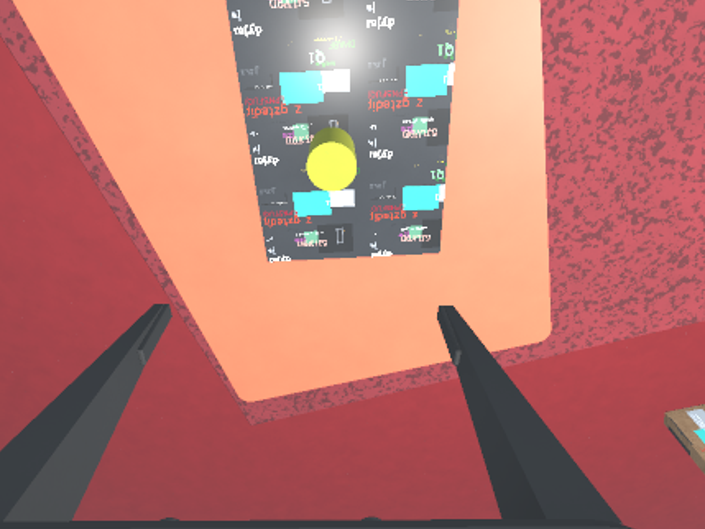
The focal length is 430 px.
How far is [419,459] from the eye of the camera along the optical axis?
5.415 ft

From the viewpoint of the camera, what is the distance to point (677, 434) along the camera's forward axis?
1505 millimetres

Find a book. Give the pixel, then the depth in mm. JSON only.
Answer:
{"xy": [355, 82], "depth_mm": 323}

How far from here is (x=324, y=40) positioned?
307mm

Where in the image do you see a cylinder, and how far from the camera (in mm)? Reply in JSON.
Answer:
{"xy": [331, 160], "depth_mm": 306}

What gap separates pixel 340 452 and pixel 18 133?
141.1 cm

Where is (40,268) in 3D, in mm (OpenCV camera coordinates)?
(-871, 12, 1162)

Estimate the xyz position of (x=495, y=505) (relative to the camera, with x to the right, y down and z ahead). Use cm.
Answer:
(60.1, 101.7, 182.6)

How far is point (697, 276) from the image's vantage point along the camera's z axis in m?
0.458

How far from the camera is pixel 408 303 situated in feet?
1.512

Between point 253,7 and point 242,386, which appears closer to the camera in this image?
point 253,7

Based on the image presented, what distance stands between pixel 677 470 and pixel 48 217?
237.6cm

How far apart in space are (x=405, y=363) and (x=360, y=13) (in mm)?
364

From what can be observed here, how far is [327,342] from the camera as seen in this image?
1.592ft

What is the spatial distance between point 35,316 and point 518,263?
1.383m

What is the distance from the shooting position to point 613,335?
496 millimetres

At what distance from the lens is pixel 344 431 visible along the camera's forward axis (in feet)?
5.097
